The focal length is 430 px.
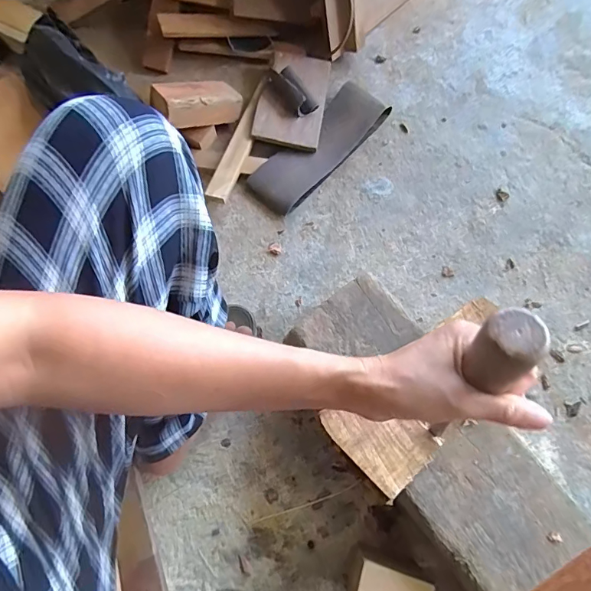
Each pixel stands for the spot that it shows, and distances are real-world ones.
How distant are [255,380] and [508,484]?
0.359 meters

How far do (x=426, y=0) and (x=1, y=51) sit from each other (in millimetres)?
880

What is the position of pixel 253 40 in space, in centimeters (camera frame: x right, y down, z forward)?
(-8.4, -50.4, 84.2)

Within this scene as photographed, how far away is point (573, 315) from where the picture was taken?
677mm

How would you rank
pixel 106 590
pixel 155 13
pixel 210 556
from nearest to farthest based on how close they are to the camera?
pixel 106 590, pixel 210 556, pixel 155 13

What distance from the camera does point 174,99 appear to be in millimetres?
709

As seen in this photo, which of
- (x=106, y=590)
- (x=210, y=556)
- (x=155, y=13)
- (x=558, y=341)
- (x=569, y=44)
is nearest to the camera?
(x=106, y=590)

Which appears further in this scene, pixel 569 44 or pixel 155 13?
pixel 569 44

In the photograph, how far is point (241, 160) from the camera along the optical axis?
74.5 cm

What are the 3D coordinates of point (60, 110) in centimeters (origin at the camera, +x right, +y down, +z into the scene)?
(-17.1, -13.5, 31.1)

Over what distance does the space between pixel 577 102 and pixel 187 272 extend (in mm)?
855

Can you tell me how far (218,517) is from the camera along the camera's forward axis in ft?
1.950

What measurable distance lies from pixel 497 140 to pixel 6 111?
2.890 feet

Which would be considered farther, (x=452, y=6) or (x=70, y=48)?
(x=452, y=6)

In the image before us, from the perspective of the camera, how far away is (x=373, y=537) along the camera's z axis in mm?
574

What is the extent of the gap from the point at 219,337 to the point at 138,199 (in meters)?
0.126

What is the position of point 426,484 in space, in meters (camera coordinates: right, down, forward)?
(0.145, 0.210, 0.473)

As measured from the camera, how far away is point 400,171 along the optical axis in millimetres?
765

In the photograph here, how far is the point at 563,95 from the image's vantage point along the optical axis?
32.57 inches

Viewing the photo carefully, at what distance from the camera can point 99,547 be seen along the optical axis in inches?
13.43

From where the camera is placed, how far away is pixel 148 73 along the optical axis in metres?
0.859

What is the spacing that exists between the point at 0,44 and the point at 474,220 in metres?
0.952

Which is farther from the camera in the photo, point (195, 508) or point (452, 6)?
point (452, 6)
